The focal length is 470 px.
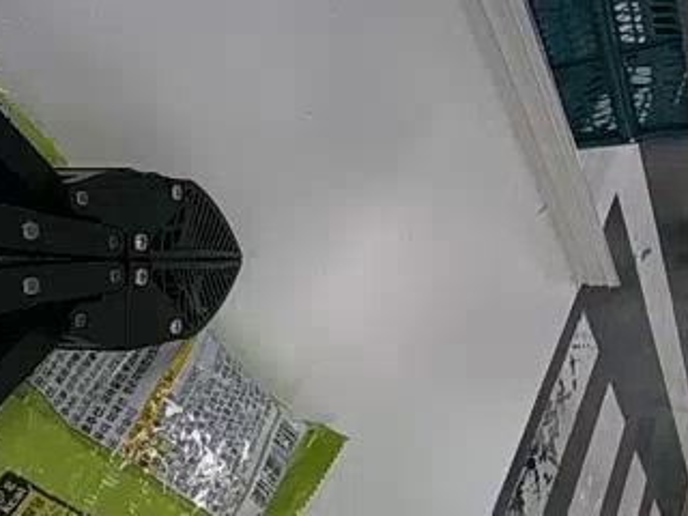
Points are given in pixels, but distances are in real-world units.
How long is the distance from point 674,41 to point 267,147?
35.3 cm

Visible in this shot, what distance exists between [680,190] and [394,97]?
470.2 centimetres

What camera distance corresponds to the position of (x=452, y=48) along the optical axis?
1.145ft

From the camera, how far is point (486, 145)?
15.22 inches

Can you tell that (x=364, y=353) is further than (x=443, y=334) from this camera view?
No

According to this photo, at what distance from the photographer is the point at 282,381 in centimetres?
25.9

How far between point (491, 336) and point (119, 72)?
13.32 inches

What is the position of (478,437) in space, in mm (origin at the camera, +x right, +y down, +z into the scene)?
(117, 156, 398)

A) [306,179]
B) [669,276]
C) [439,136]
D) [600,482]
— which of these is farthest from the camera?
[669,276]

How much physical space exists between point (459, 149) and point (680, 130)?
235 millimetres

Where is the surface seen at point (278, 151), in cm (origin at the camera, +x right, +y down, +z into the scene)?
(-3.4, -5.6, 25.0)

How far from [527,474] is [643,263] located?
201.6 cm

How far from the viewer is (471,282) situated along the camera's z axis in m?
0.38

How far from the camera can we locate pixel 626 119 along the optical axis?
16.77 inches

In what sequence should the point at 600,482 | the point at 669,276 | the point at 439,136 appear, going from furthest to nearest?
the point at 669,276 > the point at 600,482 > the point at 439,136

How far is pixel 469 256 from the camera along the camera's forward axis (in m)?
0.38

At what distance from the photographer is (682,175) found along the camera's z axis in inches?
156.52

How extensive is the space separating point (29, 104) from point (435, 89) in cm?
25.0

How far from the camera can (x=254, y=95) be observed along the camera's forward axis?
239mm

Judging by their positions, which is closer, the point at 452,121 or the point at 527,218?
the point at 452,121

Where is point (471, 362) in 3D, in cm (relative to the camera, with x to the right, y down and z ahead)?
(10.8, 8.8, 38.6)

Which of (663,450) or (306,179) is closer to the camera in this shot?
(306,179)

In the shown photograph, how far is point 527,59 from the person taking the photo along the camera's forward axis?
370 millimetres
